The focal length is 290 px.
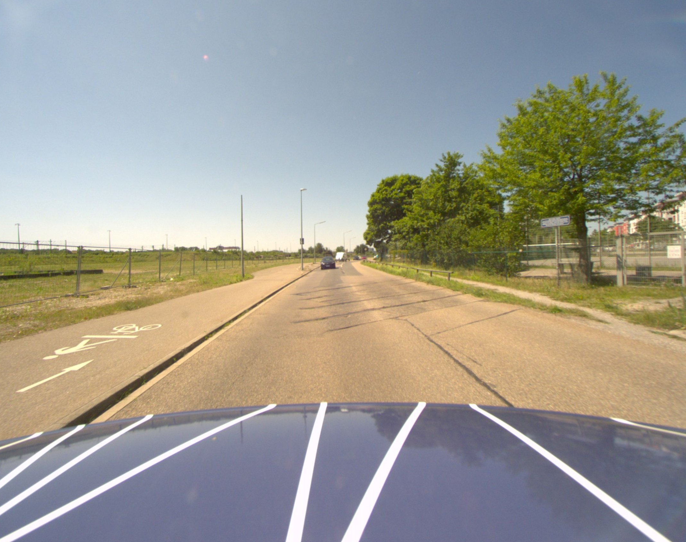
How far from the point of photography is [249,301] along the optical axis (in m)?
10.1

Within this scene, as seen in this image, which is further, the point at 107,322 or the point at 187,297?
the point at 187,297

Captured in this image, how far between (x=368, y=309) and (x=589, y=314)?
5701 millimetres

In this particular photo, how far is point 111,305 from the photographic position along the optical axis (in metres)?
9.42

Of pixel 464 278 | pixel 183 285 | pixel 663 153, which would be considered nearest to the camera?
pixel 663 153

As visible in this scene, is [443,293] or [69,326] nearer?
[69,326]

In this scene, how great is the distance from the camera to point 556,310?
876 cm

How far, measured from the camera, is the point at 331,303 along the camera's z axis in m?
10.2

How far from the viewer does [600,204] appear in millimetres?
13025

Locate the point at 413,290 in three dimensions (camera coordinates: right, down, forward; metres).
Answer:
(3.05, 0.86, 13.28)

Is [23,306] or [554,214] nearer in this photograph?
[23,306]

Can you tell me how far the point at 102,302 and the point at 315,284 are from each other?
9.58 m

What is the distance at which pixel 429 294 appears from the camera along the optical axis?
466 inches

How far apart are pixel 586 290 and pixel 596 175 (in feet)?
18.6

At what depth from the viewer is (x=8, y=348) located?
15.9 ft

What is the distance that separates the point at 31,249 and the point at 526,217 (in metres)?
20.6

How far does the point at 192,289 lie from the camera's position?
46.8 ft

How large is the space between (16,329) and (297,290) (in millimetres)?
9473

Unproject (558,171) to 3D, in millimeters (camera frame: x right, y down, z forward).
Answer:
(10142, -4756, 14300)

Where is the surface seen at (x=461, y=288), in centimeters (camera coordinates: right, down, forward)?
(470, 69, 1210)

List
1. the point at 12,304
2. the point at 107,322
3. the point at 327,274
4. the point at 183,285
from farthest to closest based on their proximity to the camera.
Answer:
1. the point at 327,274
2. the point at 183,285
3. the point at 12,304
4. the point at 107,322

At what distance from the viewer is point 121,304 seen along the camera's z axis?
9.37m

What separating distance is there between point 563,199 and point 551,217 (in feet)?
2.83
